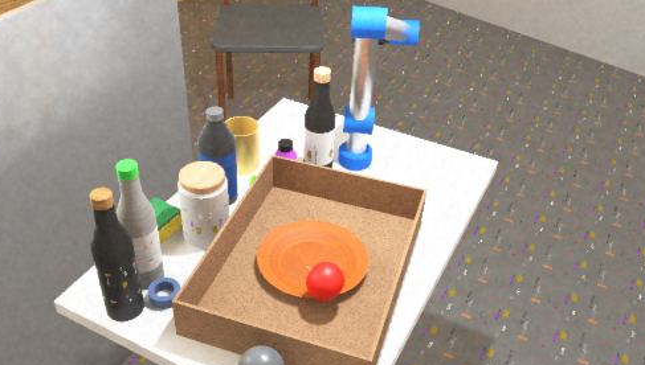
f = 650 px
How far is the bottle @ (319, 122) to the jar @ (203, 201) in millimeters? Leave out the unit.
286
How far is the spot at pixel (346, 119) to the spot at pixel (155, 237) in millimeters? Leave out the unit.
459
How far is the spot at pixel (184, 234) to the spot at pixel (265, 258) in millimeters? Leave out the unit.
155
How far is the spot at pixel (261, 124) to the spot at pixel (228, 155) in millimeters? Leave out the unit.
311
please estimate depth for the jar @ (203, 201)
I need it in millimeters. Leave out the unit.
1051
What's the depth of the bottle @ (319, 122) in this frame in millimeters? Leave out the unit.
1208
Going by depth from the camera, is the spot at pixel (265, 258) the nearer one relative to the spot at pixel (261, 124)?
Yep.
